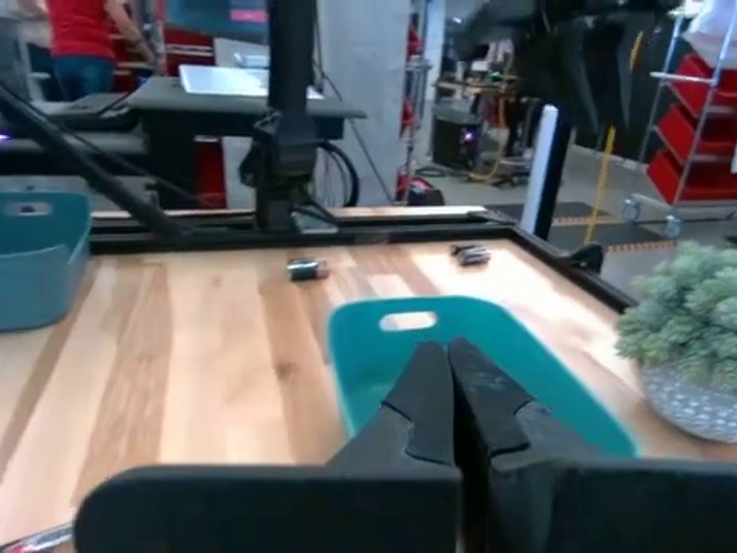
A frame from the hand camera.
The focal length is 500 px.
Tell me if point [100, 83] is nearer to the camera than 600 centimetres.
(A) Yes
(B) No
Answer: A
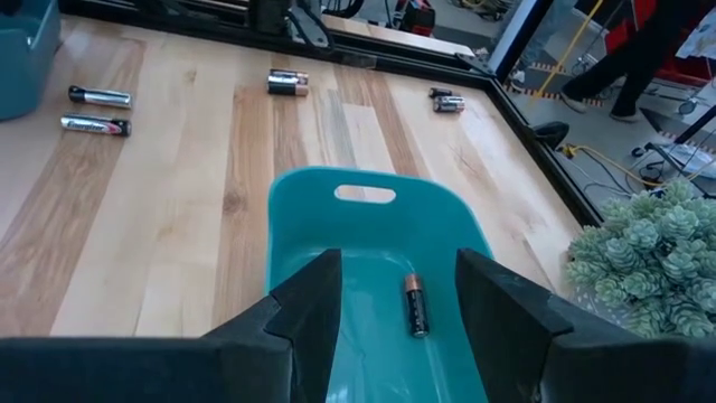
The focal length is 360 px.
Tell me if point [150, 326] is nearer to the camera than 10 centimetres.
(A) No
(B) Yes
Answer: A
